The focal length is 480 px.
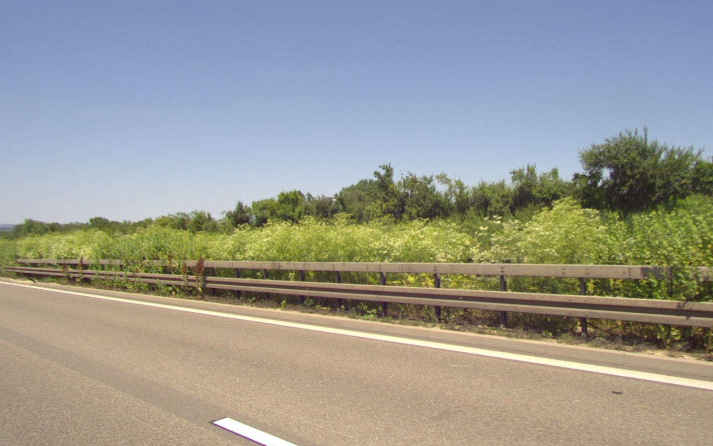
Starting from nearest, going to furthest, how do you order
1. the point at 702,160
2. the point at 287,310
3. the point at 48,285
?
the point at 287,310
the point at 48,285
the point at 702,160

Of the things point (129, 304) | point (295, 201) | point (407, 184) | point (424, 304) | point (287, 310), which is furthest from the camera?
point (295, 201)

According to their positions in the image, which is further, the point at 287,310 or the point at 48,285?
the point at 48,285

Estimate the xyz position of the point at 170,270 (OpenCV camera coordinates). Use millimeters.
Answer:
(-5922, 1474, 15715)

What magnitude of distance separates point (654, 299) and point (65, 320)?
11818mm

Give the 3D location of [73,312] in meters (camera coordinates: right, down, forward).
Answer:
(-7.53, 2.31, 13.19)

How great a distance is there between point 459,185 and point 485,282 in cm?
2764

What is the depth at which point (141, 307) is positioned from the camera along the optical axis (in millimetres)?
13734

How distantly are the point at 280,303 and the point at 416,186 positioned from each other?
100 feet

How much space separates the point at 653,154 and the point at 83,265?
104 ft

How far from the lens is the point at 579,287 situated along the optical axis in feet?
23.4

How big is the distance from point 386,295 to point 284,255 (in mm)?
3342

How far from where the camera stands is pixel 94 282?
19.8 m

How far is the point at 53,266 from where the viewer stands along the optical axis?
2474 cm

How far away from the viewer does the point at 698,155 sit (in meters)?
27.6

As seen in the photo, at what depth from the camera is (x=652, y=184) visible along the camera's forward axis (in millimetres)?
27899

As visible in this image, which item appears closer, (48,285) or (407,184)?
(48,285)

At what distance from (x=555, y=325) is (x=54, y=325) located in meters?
10.1

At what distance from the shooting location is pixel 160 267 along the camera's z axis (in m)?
16.1

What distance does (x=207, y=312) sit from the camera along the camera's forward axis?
40.3 feet

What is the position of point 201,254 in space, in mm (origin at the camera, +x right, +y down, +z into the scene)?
(-4639, 917, 14709)

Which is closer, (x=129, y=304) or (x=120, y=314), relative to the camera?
(x=120, y=314)

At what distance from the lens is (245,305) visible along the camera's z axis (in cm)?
1239
